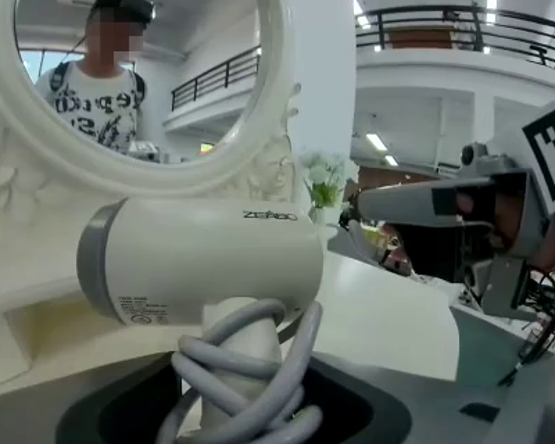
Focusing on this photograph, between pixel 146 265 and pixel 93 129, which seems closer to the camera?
pixel 146 265

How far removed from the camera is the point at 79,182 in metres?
0.177

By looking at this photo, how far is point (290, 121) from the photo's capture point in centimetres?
48.6

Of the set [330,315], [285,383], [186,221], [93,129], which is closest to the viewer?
[285,383]

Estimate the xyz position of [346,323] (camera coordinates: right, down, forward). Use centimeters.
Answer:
(10.3, 14.3, 28.0)

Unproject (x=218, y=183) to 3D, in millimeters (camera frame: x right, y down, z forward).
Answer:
(-97, -66, 343)

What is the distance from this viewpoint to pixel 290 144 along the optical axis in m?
0.491

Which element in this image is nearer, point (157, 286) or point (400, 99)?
point (157, 286)

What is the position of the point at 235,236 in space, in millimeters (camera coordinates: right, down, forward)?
(-20, 7, 100)

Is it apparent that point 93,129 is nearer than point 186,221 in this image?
No

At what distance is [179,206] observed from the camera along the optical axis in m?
0.102

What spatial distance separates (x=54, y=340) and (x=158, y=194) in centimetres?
22.6

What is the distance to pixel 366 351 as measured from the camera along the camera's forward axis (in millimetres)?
225

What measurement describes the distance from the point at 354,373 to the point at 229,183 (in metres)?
0.348

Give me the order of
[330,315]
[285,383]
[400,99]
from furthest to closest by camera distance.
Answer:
1. [400,99]
2. [330,315]
3. [285,383]

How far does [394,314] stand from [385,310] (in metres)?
0.018

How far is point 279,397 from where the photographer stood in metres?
0.067

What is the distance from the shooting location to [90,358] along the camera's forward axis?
12.8cm

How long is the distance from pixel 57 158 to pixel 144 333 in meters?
0.224

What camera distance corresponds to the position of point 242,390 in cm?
7.4

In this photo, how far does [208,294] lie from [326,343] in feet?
0.666

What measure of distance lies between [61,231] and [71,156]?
90mm

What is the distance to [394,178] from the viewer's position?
5.489 meters
